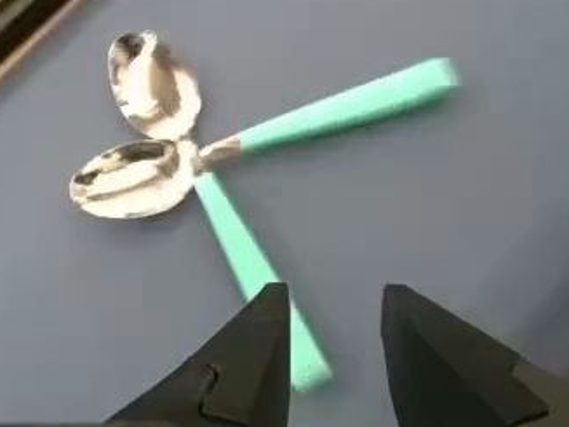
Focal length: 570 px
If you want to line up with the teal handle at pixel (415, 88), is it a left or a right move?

right

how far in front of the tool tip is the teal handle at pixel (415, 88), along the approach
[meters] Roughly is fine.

0.18 m

